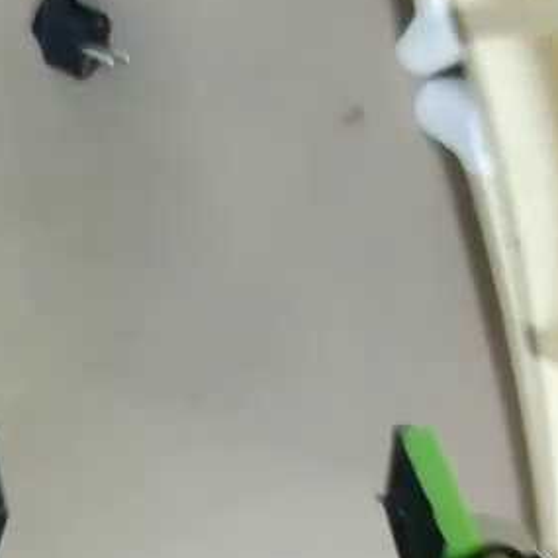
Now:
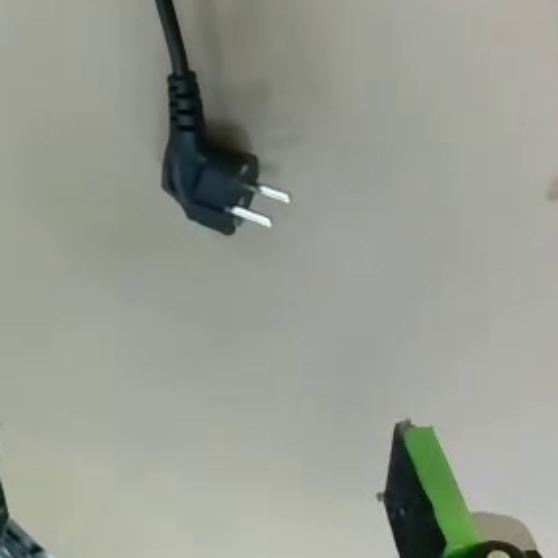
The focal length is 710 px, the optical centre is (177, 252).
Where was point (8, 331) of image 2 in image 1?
out of view
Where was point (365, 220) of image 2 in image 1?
[185, 106]
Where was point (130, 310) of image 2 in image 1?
out of view
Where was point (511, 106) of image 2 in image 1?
[318, 39]
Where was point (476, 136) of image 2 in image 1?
[287, 56]
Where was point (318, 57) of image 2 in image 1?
out of view
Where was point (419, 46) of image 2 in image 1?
out of view
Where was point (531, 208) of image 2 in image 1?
[327, 128]
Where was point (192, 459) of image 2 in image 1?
out of view
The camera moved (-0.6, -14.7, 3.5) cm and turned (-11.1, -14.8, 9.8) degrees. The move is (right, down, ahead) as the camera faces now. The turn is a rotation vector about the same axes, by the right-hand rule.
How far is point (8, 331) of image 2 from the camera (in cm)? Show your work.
Same point in image 1: out of view, so can't triangulate
Depth: about 35.2 cm
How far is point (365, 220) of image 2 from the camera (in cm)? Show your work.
Same point in image 1: (185, 106)
Lens distortion: small
Corrected for the turn = (185, 106) rotated by (11.1, 14.8, -9.8) degrees = (339, -69)
Disparity in y = -69 - 220 = -289 px
Pixels from centre = -69 - 252 = -321 px
Depth = (focal length * move down - pixels from centre * move ahead) / disparity = (710 * (-14.7) - (-321) * 3.5) / (-289) = (-10437 - (-1123.5)) / (-289) = -9313.5 / (-289) = 32.2 cm
